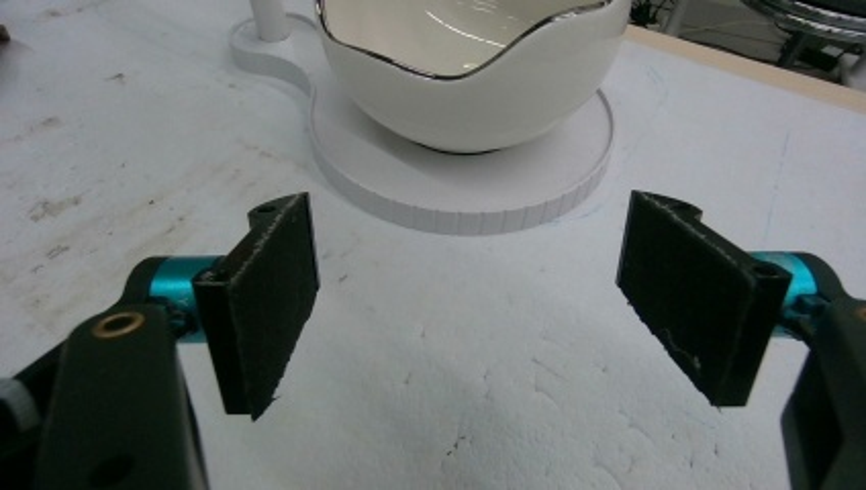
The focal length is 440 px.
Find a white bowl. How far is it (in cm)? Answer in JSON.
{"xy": [421, 82], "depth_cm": 16.0}
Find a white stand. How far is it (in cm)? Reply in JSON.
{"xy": [491, 192], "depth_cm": 20.2}
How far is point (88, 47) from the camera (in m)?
0.30
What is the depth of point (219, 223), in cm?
20.3
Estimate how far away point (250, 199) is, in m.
0.21
